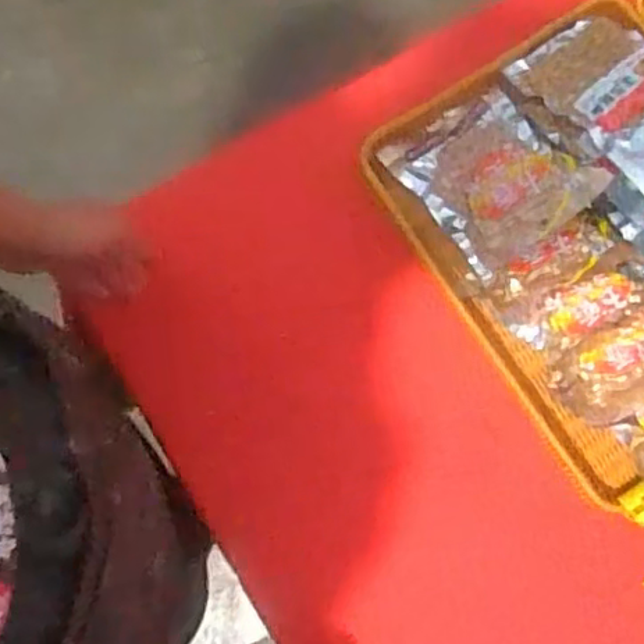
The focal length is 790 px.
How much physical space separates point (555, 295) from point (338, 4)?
110.2cm

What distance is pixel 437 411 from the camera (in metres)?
0.88

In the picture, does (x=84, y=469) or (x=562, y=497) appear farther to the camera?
(x=562, y=497)

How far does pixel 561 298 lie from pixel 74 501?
0.44 meters

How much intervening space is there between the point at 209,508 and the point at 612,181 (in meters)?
0.54

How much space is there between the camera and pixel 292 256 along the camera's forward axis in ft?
2.96

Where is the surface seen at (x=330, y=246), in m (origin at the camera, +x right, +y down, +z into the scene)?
(0.014, -0.086, 0.895)

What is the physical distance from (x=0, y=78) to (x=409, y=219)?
1.33 m

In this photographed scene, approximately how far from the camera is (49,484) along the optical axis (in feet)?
1.62

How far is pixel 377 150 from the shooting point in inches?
31.47

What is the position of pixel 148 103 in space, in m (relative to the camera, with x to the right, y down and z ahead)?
(-0.357, -0.469, 1.745)

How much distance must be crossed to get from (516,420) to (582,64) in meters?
0.39

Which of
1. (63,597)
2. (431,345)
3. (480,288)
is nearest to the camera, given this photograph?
(63,597)

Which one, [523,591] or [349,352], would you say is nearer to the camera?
[523,591]

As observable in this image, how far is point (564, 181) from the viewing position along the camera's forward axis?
0.72 metres

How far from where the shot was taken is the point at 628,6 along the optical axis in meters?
0.78

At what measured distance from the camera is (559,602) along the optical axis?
785 millimetres

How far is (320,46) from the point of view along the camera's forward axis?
1.63m

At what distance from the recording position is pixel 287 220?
895mm

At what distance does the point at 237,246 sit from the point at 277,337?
0.11 meters

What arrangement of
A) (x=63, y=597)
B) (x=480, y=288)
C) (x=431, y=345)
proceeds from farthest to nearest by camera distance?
1. (x=431, y=345)
2. (x=480, y=288)
3. (x=63, y=597)

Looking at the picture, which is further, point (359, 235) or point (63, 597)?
point (359, 235)

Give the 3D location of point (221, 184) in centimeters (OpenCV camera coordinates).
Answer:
(-10.4, -15.3, 89.1)
